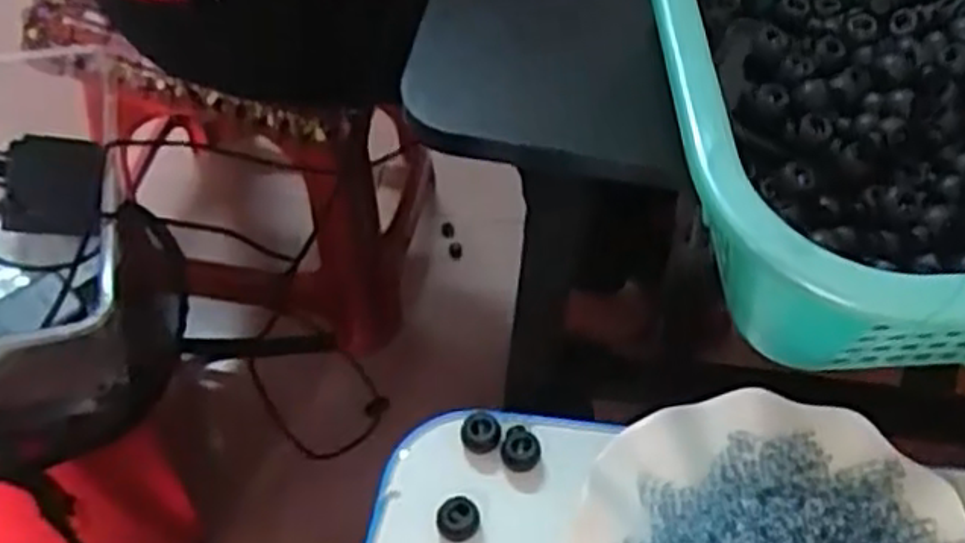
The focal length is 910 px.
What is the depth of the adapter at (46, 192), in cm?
81.5
